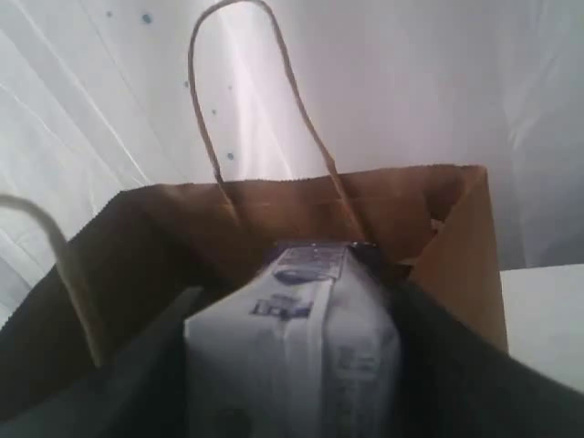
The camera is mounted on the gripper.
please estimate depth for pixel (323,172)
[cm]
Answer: 55.1 cm.
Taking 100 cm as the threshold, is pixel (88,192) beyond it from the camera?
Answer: Nope.
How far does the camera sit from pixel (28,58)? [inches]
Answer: 21.3 in.
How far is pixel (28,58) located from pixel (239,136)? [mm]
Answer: 266 mm.
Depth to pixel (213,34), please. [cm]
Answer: 47.0 cm.
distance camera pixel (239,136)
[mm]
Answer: 547 mm.
